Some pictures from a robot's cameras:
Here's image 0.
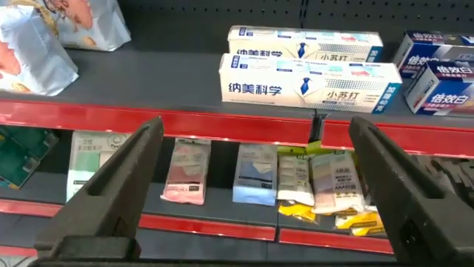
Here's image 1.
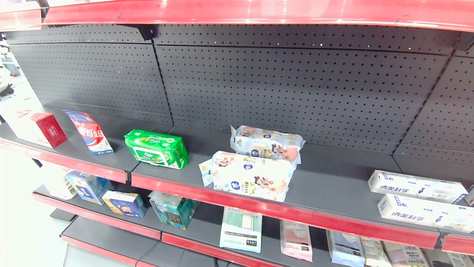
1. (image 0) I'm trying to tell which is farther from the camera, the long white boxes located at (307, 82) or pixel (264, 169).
The more distant is pixel (264, 169).
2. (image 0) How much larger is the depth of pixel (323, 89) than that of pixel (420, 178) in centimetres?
My estimate is 21.3 centimeters.
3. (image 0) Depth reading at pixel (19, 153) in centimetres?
Looks like 70.6 centimeters.
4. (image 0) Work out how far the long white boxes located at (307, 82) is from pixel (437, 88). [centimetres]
It comes to 14.8 centimeters.
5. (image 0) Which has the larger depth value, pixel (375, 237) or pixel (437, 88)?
The more distant is pixel (375, 237).
